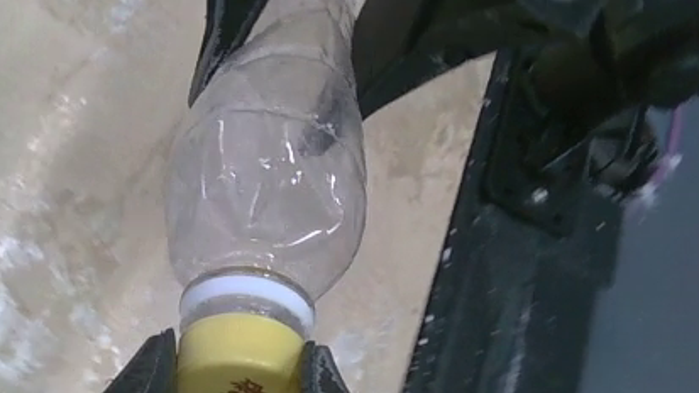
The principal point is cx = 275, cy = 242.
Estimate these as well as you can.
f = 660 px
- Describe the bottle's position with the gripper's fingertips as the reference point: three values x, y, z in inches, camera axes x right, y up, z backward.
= (0.2, 1.5, -0.5)
